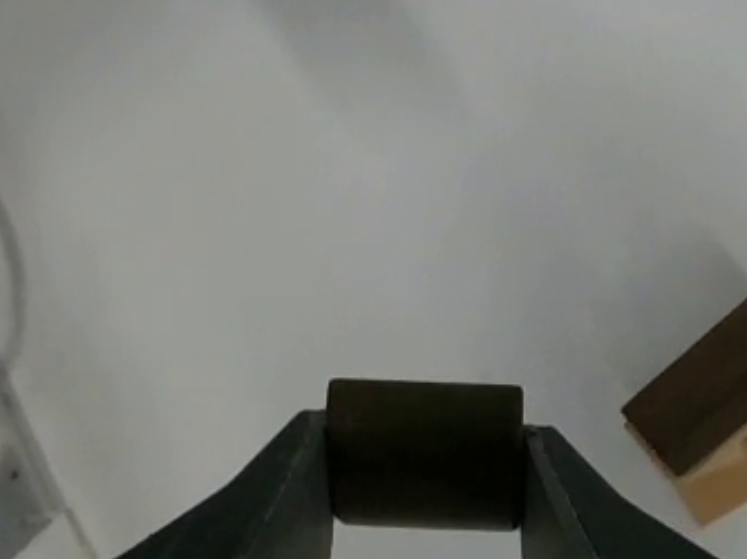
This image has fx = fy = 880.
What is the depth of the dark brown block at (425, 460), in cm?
14.2
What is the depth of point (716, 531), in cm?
37.2
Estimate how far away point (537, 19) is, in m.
0.432
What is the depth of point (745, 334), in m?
0.279
